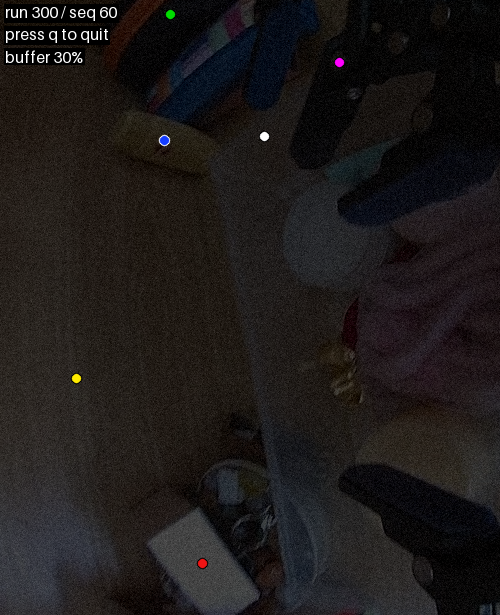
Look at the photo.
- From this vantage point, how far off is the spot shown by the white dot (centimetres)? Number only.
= 20.8
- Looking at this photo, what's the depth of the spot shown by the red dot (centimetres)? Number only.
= 17.2
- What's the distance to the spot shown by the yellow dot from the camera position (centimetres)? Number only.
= 23.5
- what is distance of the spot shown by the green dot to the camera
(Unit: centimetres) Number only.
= 24.9
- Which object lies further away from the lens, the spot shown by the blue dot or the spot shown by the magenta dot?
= spot shown by the blue dot
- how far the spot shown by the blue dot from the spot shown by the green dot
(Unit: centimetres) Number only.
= 11.6
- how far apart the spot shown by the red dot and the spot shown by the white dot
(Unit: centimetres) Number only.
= 23.7
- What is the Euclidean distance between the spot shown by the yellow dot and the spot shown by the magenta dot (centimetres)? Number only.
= 23.0
